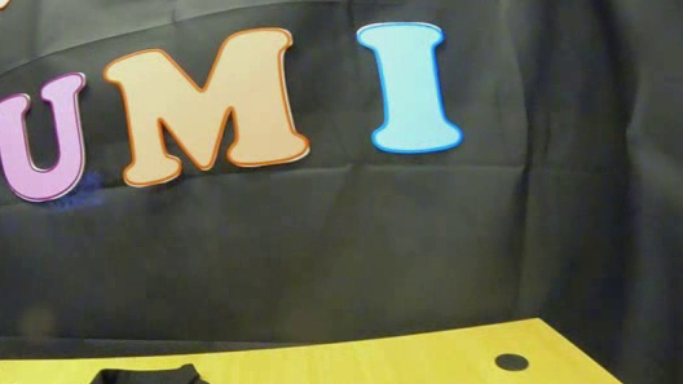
camera to pixel 109,179 distance pls
[inches]
Answer:
30.7
Camera-to-pixel 272,54 range (inches)?
Answer:
30.3
Depth of pixel 378,335 from the viewer (inches)?
Answer:
30.7
Can you tell how far pixel 510,40 is from the camera (inches)?
Answer:
30.9
distance pixel 109,179 and pixel 5,282
[inches]
Answer:
15.8
